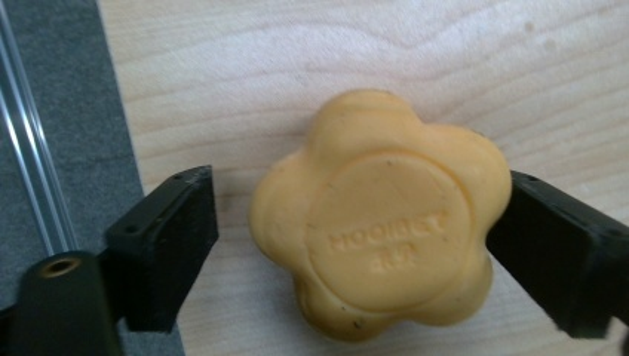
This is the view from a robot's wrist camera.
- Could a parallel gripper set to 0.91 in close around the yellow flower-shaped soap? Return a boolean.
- false
